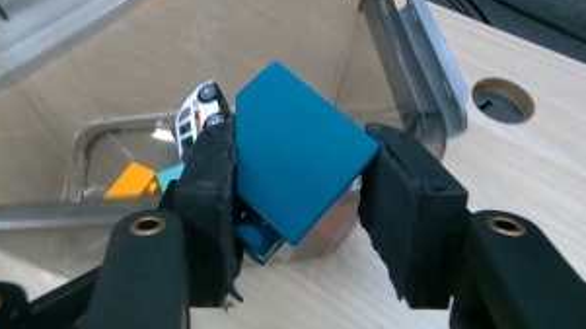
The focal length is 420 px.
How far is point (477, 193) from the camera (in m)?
0.299
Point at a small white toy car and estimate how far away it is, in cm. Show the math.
Position in the image: (205, 109)
Endpoints: (175, 140), (221, 95)
Size in the image = √((221 − 175)² + (140 − 95)²) = 64 px
Real size ≈ 4.3 cm
Distance = focal length × real size ÷ size in the image = 420 × 4.3 ÷ 64 = 28.2 cm
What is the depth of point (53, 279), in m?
0.265
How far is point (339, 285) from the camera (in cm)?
26.3
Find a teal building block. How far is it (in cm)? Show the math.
Position in the image: (304, 148)
Endpoints: (236, 105), (337, 196)
Size in the image = √((337 − 236)² + (196 − 105)²) = 136 px
Real size ≈ 3.0 cm
Distance = focal length × real size ÷ size in the image = 420 × 3.0 ÷ 136 = 9.3 cm
